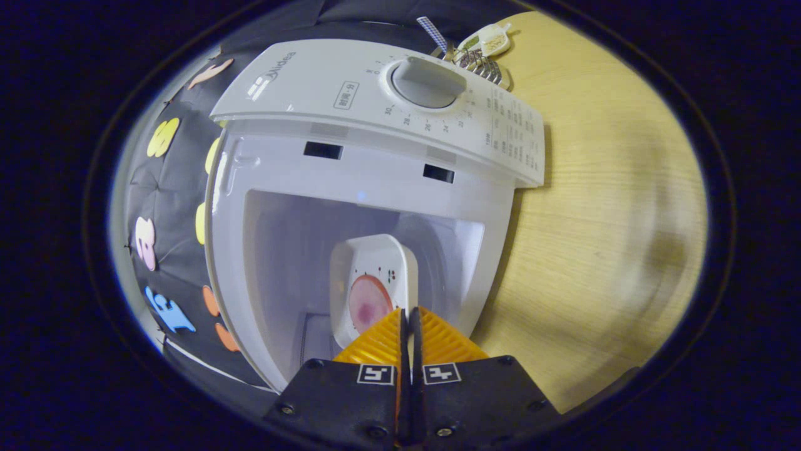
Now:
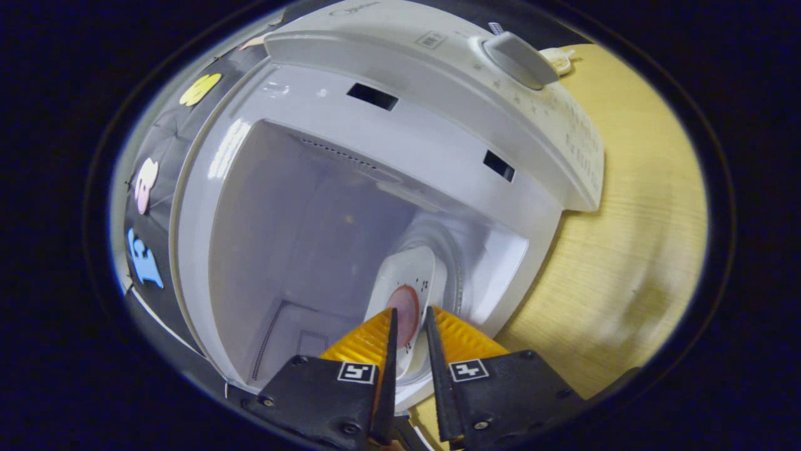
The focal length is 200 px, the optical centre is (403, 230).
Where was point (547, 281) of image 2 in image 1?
[516, 253]
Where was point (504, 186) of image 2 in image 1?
[449, 188]
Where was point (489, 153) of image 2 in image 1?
[427, 166]
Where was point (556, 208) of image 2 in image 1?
[506, 190]
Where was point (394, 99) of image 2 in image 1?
[340, 147]
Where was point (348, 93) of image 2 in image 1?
[304, 152]
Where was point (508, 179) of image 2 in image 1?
[450, 181]
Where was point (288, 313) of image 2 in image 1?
[315, 322]
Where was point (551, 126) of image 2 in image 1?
[470, 131]
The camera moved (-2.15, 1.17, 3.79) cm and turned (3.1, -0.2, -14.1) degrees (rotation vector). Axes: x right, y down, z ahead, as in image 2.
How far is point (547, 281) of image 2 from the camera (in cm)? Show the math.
In image 1: (516, 253)
Lens distortion: too large to triangulate
Depth: about 13.2 cm
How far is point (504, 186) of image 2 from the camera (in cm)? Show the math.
In image 1: (449, 188)
Lens distortion: too large to triangulate
Depth: about 10.1 cm
